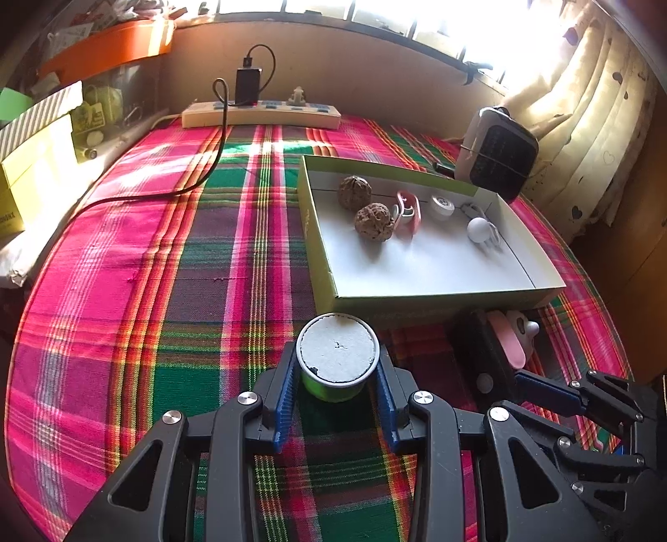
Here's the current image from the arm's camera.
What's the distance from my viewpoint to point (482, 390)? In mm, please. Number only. 124
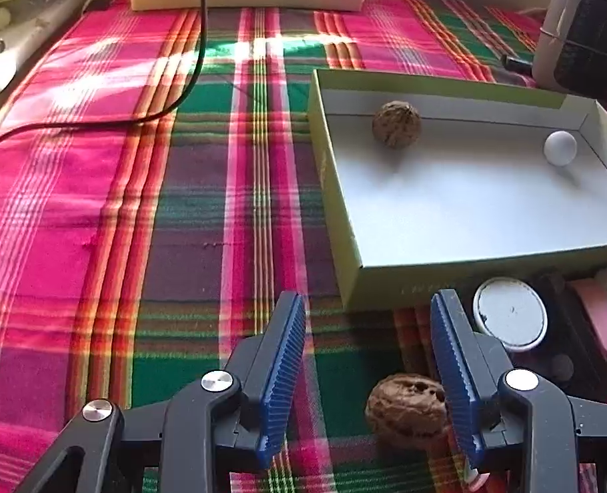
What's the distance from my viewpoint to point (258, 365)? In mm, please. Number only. 90
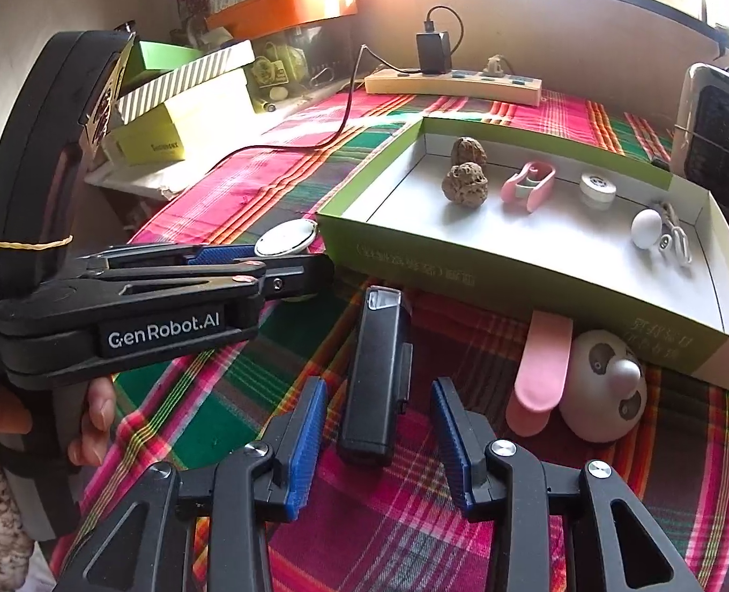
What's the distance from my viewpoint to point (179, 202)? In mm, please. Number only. 296
